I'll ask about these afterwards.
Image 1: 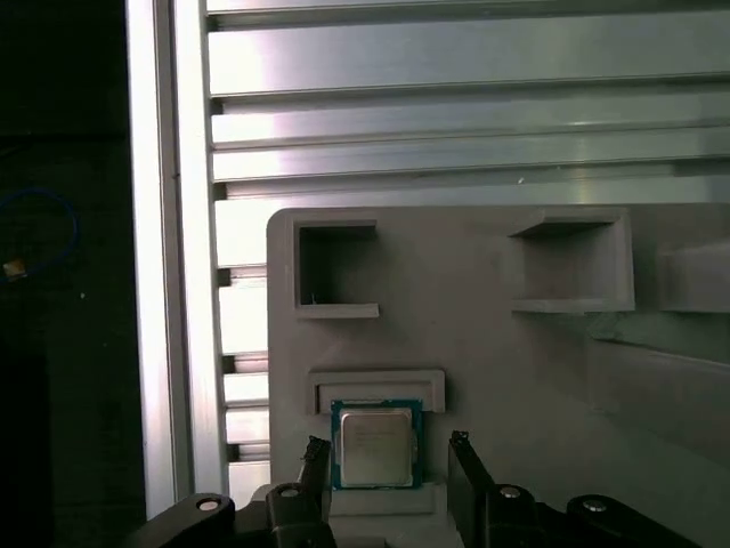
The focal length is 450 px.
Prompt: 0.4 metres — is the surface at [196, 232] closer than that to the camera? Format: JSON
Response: {"value": true}

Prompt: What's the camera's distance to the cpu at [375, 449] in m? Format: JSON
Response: {"value_m": 0.185}

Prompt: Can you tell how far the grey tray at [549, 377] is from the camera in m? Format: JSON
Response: {"value_m": 0.201}

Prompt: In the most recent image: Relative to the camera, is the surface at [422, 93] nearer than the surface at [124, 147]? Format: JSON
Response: {"value": true}

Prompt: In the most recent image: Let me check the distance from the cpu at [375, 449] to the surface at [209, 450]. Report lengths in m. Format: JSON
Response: {"value_m": 0.079}

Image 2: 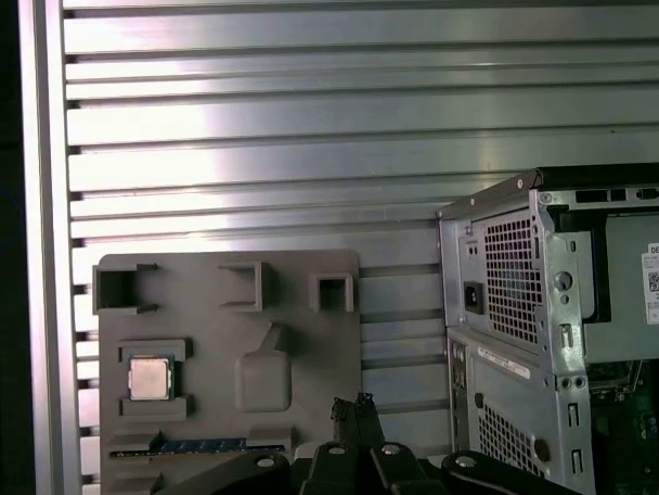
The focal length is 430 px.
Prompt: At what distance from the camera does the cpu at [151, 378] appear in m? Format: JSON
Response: {"value_m": 0.343}

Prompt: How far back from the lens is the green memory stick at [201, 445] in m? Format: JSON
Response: {"value_m": 0.343}

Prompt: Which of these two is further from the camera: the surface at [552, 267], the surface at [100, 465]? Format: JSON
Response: {"value": "surface at [100, 465]"}

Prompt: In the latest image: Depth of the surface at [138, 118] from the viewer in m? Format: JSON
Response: {"value_m": 0.371}

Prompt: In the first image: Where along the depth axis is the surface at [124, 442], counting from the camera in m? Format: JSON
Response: {"value_m": 1.028}

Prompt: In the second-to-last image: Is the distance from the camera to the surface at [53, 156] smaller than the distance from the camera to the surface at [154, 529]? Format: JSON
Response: {"value": false}

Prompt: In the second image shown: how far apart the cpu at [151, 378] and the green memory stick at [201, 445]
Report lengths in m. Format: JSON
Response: {"value_m": 0.068}

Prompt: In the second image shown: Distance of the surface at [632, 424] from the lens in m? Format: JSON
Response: {"value_m": 0.365}

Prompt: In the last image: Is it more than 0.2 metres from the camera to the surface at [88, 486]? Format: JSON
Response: {"value": true}

